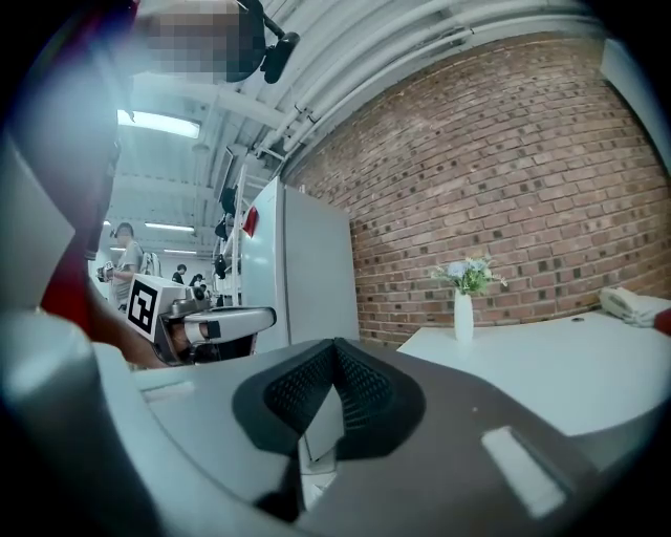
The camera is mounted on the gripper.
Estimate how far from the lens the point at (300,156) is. 1.77 m
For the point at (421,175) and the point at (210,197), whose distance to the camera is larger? the point at (210,197)
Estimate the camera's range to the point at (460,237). 0.64 m
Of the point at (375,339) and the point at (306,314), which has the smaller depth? the point at (306,314)
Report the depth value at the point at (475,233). 0.59 m
